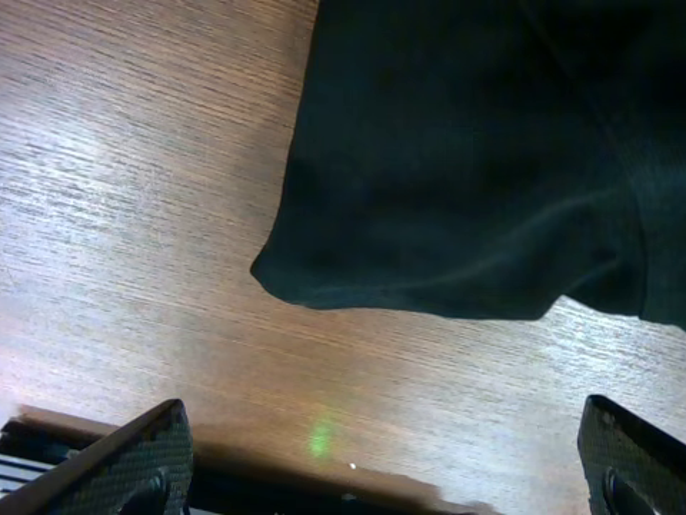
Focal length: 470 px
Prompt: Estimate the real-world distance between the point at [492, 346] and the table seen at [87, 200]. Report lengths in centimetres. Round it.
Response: 19 centimetres

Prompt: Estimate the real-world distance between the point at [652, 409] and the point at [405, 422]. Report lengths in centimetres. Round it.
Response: 13 centimetres

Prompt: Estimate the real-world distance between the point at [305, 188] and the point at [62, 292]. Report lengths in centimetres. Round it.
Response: 15 centimetres

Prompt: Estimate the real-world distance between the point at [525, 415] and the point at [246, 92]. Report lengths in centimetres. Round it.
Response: 21 centimetres

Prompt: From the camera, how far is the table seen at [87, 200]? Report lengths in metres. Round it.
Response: 0.20 metres

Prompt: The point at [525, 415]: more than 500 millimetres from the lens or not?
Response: no

